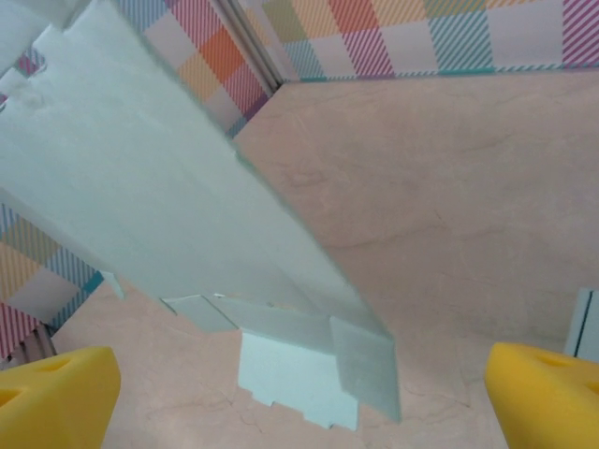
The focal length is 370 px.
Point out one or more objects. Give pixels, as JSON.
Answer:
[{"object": "sheet", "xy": [159, 186]}]

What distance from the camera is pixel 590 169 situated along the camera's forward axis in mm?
364

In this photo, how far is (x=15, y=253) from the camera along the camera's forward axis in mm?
647

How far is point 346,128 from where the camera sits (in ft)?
2.015

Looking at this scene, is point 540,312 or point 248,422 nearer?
point 540,312

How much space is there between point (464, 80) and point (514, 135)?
0.152m

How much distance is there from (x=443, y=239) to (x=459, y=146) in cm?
14.6

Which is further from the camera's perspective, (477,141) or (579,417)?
(477,141)

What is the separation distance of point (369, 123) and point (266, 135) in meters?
0.229

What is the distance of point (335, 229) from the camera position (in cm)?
48.3

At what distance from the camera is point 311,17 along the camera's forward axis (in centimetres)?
69.0

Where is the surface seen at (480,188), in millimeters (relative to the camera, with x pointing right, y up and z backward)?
(209, 42, -413)

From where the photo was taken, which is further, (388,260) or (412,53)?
(412,53)

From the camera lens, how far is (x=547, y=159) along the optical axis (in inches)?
15.55

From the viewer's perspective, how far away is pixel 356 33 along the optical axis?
0.652 metres

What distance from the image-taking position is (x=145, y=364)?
49.5 centimetres

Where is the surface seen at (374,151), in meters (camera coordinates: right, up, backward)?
(0.118, 0.111, -0.544)

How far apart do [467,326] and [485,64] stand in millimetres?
421
